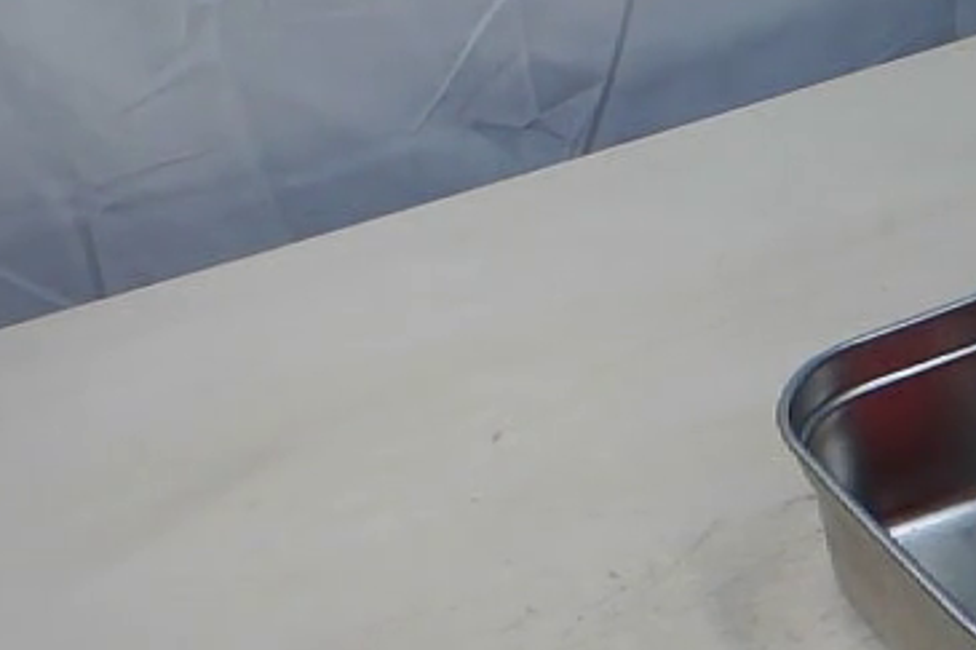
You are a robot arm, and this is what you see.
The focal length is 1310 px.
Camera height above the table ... 26.9 cm
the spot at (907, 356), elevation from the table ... 5.4 cm
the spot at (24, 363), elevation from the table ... 0.0 cm
